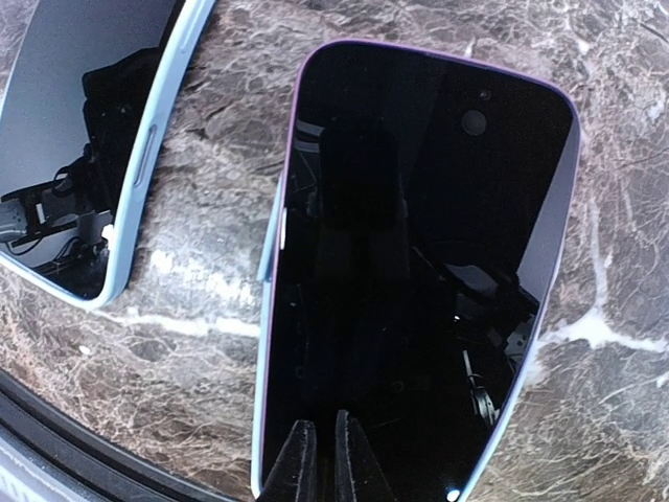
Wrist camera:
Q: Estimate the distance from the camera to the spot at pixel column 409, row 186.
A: 83 millimeters
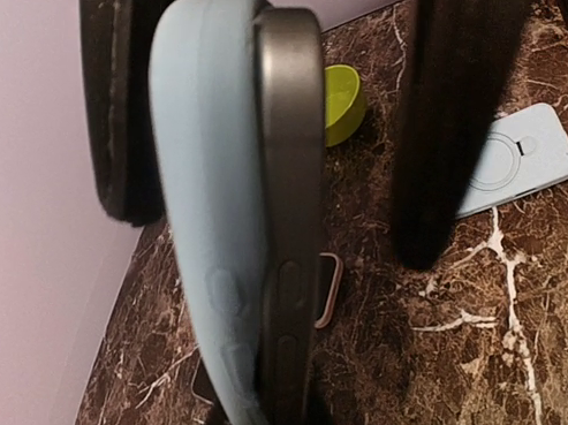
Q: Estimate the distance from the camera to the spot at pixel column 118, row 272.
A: 690 millimeters
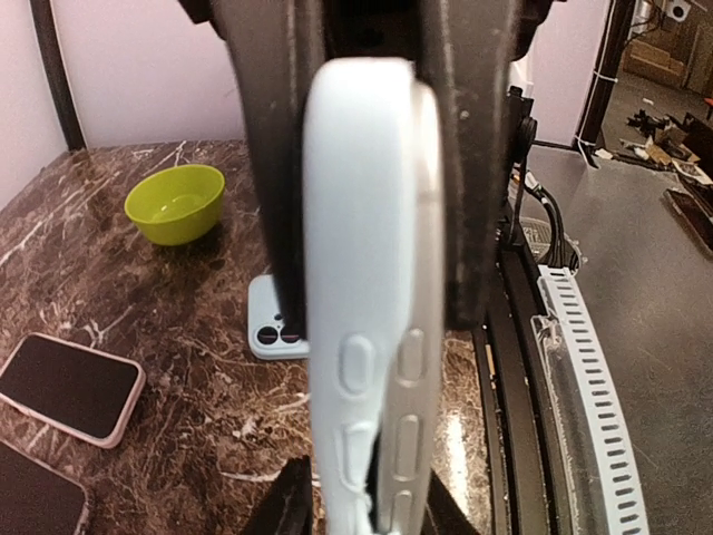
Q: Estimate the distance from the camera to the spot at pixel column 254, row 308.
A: 304 millimeters
